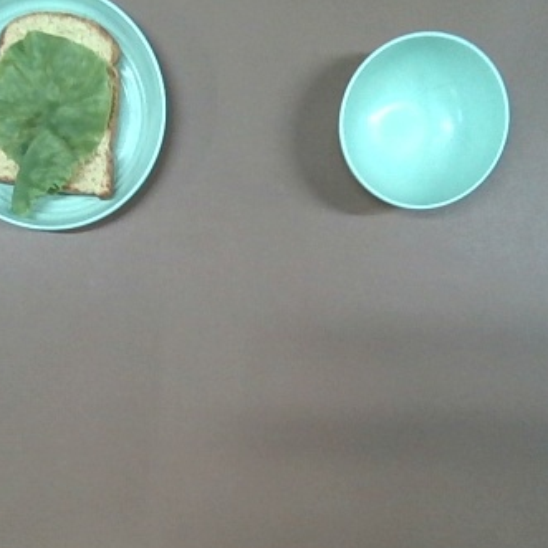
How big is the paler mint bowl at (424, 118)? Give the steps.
Physical span ≈ 13.7 cm
Edge pixels: (423, 32), (423, 209)
Apparent span = 209 - 32 = 177 px
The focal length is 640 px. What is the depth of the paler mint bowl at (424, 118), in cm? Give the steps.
Depth = focal length * physical span / apparent span = 640 * 13.7 / 177 = 49.5 cm
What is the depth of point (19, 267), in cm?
58.2
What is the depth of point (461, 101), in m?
0.532
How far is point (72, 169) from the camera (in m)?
0.531
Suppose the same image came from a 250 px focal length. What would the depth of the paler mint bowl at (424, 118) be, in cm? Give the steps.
Depth = focal length * physical span / apparent span = 250 * 13.7 / 177 = 19.4 cm
